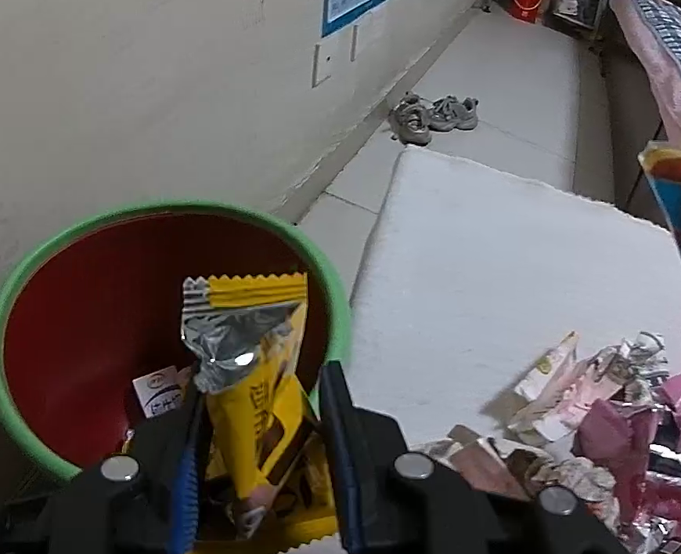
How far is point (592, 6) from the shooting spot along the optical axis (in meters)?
2.078

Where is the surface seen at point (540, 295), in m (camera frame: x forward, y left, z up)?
(0.381, -0.170, -0.017)

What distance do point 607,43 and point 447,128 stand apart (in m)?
1.478

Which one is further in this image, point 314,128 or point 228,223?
point 314,128

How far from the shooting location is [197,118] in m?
0.576

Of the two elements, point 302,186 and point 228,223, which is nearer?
point 228,223

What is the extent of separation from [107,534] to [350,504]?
0.040 m

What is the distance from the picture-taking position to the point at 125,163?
1.605 ft

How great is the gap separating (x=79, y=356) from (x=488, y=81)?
5.543ft

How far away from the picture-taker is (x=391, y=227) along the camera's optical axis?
1.345 ft

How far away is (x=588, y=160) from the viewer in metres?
1.388

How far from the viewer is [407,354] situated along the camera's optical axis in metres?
0.332

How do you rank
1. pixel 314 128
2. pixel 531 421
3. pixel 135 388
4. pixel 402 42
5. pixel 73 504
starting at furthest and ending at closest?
1. pixel 402 42
2. pixel 314 128
3. pixel 135 388
4. pixel 531 421
5. pixel 73 504

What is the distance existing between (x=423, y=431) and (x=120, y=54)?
0.432 m

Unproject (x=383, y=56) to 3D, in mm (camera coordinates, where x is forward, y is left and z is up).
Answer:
(1155, -124, 565)

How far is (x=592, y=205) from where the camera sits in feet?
1.532

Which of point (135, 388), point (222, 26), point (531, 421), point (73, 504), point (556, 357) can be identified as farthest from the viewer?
point (222, 26)

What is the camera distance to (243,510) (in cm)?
9.3

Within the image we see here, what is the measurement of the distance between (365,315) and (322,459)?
24.0 cm

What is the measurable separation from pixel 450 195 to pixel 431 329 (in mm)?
155

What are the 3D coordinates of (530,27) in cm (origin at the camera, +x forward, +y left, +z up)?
(220.6, -107.4, 131.3)

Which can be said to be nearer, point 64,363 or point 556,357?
point 556,357

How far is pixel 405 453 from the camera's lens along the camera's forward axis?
0.293ft
